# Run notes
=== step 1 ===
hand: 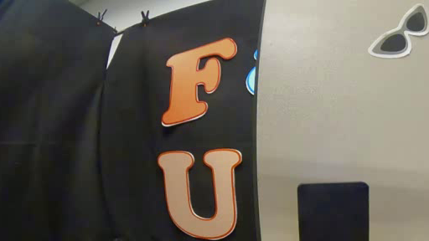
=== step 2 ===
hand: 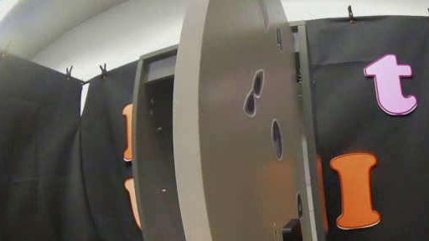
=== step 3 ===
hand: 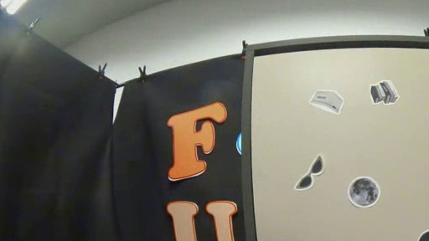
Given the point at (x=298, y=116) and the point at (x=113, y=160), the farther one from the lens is the point at (x=113, y=160).
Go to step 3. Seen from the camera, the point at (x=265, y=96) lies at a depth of forty-six centimetres.
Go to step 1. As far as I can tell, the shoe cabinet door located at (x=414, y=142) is thirteen centimetres from the camera.
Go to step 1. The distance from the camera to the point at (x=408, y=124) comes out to thirteen centimetres.
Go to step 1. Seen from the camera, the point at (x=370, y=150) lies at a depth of fourteen centimetres.
